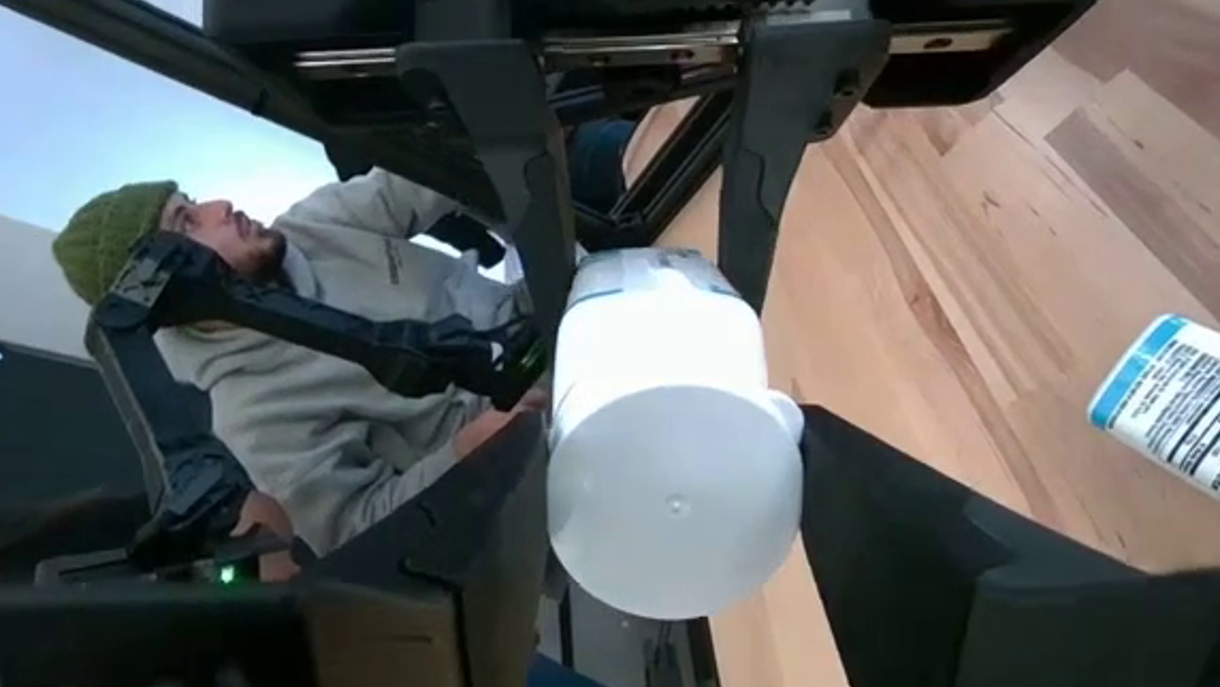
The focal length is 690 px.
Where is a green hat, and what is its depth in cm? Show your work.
Pixel: (111, 222)
Endpoints: (69, 280), (143, 184)
Size in pixels = √((143 − 69)² + (280 − 184)²) = 121 px
Physical size ≈ 16.2 cm
Distance = focal length × physical size / size in pixels = 690 × 16.2 / 121 = 92.4 cm
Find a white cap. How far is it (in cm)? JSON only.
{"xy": [675, 466], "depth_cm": 9.7}
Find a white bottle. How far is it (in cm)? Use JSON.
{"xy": [1186, 400], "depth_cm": 23.2}
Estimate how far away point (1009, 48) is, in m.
0.15
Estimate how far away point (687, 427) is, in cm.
9.5
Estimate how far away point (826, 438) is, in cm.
9.3
